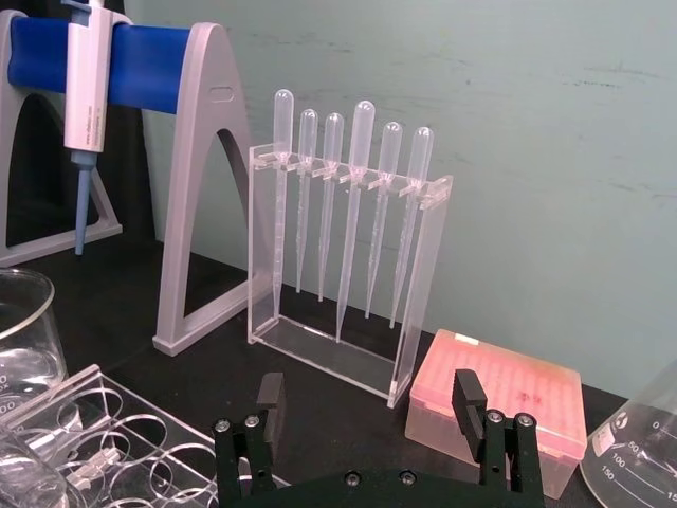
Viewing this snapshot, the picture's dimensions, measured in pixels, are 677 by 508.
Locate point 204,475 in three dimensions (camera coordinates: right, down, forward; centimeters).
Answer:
(-8.8, 14.7, 27.5)

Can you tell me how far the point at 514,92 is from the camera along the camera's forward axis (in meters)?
0.585

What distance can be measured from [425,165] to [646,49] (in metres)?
0.429

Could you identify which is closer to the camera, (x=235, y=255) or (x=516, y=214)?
(x=516, y=214)

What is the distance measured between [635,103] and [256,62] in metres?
0.591

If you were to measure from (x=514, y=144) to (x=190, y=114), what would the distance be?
0.473 metres

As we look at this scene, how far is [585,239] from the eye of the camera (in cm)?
61.5

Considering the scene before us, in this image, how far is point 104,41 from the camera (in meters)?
0.350

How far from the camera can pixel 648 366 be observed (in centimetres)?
64.7

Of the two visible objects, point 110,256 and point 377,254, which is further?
point 110,256

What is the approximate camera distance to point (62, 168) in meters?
0.835

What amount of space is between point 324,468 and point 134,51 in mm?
372

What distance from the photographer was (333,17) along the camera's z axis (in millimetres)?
659

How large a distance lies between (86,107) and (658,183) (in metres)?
0.674

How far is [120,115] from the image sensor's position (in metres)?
0.815

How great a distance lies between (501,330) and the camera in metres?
0.735

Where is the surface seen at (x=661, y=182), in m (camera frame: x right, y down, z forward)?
(0.431, -0.096, 0.549)

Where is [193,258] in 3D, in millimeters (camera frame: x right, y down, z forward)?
(-193, 5, 557)

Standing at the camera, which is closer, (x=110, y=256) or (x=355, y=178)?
(x=355, y=178)

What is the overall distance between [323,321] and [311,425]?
13.7cm

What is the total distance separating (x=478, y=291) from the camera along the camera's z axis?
2.366 feet

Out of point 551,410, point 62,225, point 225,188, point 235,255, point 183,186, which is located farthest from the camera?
point 235,255

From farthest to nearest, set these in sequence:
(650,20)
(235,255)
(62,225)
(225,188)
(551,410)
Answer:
(235,255) > (225,188) > (62,225) > (650,20) > (551,410)
